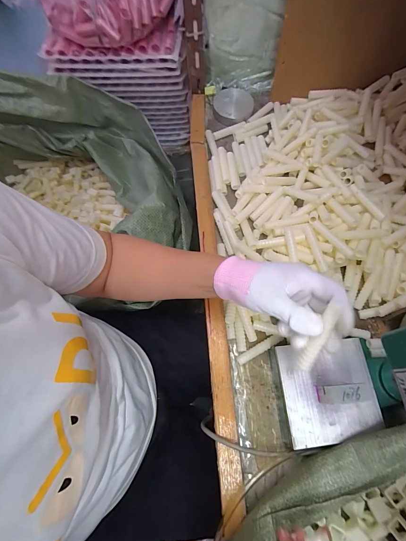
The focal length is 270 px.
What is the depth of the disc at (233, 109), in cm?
58.1
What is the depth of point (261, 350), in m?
0.400
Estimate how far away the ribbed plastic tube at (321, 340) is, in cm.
26.2
